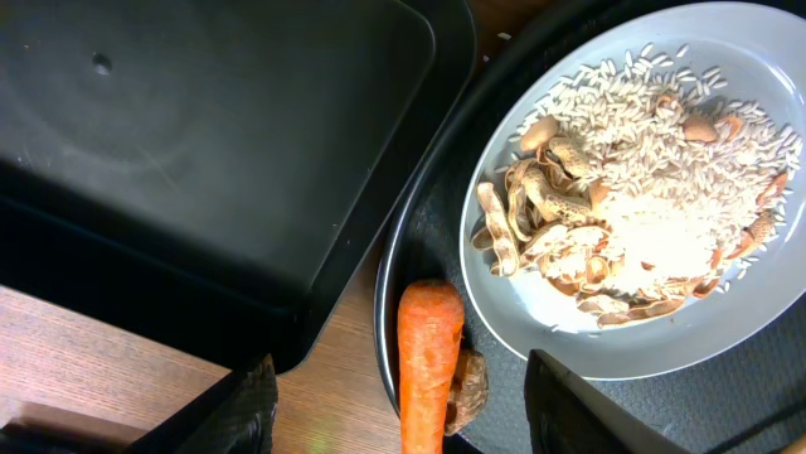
Prompt: Describe the carrot's position with the gripper's fingertips as the reference point: three values x, y, z in centimetres, camera axes x forward, y right, z down.
Response: 9.8, 1.5, 0.5

